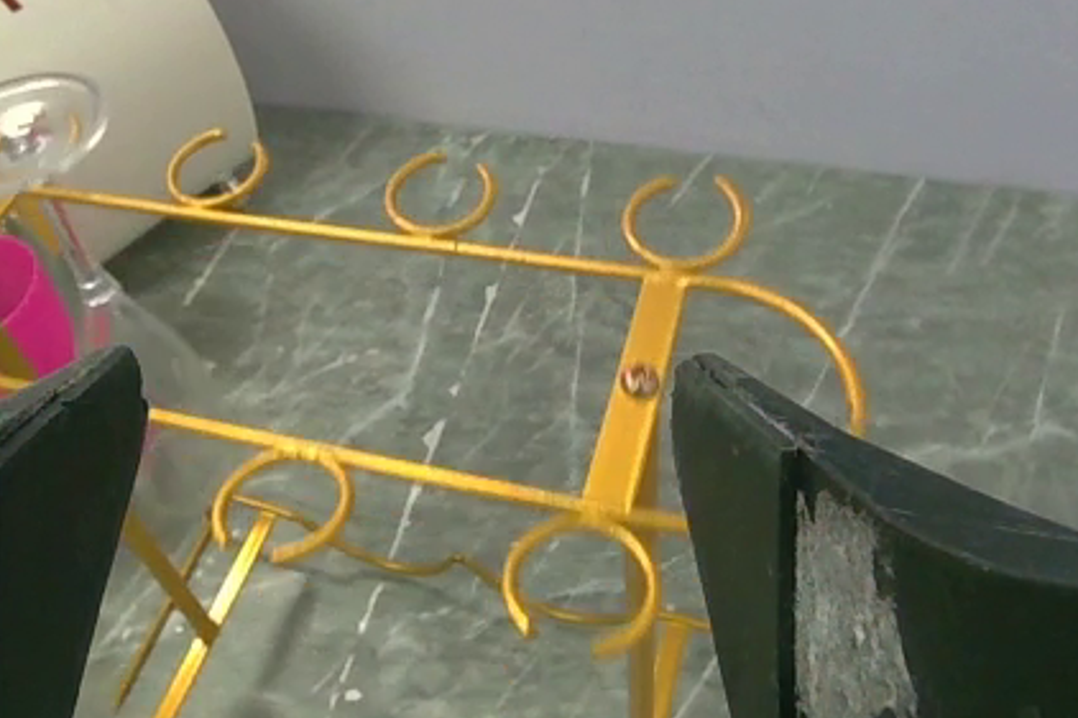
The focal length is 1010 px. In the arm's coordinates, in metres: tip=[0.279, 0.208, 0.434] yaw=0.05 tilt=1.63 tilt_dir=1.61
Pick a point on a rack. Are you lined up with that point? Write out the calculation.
Rack: at (639, 384)
Spot straight below the gripper: below the image
Gap right in the image ≈ 0.036 m
Gap up in the image ≈ 0.059 m
Image right, in the arm's axes = (cos(yaw), sin(yaw)) = (cos(0.05), sin(0.05)) = (0.999, 0.050)
Image up, in the arm's axes = (-sin(yaw), cos(yaw)) = (-0.050, 0.999)
Move = gap right · image right + gap up · image up = 0.036 · (0.999, 0.050) + 0.059 · (-0.050, 0.999) = (0.033, 0.061) m
New position = tip + move = (0.279, 0.208) + (0.033, 0.061) = (0.312, 0.269) m
Length of the move = √(0.033² + 0.061²) = 0.069 m
Lined up (within 0.02 m)? 0.069 ≥ 0.02, so no
